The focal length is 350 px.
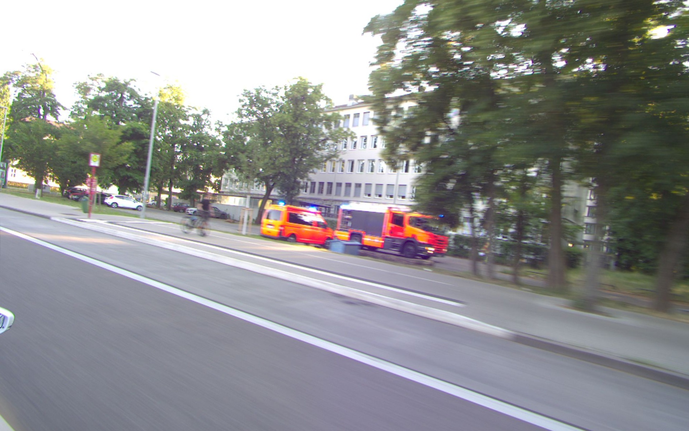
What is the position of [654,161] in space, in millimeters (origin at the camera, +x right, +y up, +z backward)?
(6533, 1306, -7505)

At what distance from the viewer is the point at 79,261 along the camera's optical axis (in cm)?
758

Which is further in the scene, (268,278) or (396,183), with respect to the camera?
(396,183)

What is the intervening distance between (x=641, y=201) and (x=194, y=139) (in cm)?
5420

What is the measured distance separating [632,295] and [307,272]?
1722cm

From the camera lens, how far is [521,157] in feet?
25.0

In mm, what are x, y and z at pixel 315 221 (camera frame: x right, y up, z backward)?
(-1824, 207, -20834)

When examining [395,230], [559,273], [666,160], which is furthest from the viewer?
[395,230]

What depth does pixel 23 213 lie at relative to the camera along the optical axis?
695 inches

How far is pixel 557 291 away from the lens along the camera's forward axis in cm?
1163

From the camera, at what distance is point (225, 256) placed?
10.4 meters

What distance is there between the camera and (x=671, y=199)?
1764 centimetres

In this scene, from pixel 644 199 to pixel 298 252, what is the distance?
19.3 metres

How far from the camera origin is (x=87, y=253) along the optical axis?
8.71 m

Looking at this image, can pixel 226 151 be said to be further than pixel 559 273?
Yes

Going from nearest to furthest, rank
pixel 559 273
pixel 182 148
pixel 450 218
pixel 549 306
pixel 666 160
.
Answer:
pixel 666 160
pixel 549 306
pixel 559 273
pixel 450 218
pixel 182 148

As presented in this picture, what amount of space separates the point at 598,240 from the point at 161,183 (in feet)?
214

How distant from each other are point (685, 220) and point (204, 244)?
47.9 feet

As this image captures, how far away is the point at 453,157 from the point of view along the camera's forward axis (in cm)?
1261

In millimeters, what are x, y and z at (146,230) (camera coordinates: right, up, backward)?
(-8298, -223, -14749)

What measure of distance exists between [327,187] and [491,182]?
41.7 meters

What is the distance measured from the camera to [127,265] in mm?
7815
